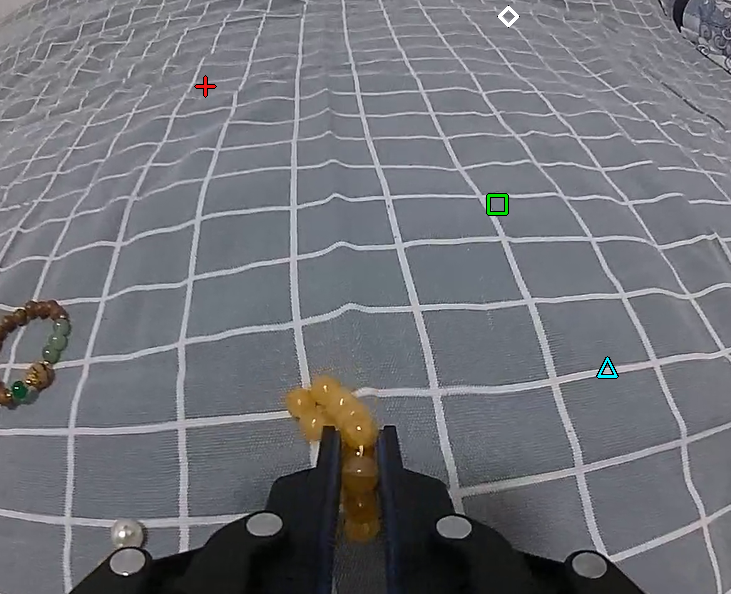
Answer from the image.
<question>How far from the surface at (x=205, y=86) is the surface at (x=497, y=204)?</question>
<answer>~27.8 cm.</answer>
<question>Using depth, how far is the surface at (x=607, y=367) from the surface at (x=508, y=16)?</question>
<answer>~50.6 cm.</answer>
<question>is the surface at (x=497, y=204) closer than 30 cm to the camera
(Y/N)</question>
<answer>Y.</answer>
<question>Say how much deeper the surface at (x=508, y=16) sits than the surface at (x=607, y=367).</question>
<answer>~30.6 cm.</answer>
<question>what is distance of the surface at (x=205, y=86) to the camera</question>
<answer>~34.0 cm.</answer>
